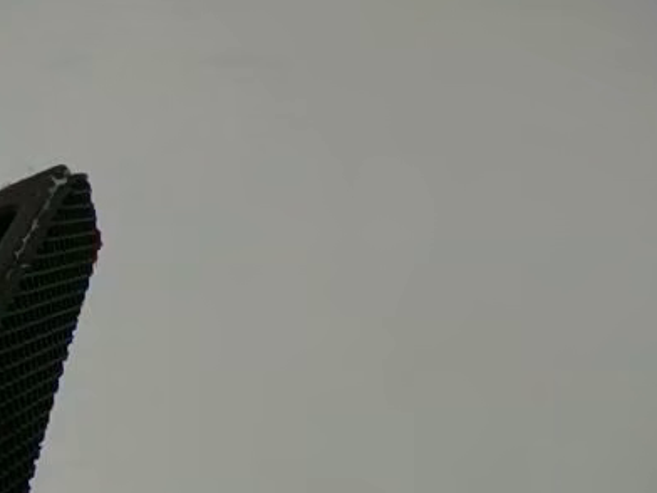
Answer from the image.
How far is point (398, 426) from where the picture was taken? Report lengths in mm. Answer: 279 mm.
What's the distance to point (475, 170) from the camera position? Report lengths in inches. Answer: 14.4 in.
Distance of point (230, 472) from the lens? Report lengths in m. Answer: 0.272 m.
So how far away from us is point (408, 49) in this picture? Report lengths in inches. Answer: 17.1 in.
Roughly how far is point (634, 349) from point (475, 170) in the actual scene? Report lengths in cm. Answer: 9.7 cm.
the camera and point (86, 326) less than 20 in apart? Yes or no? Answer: Yes.
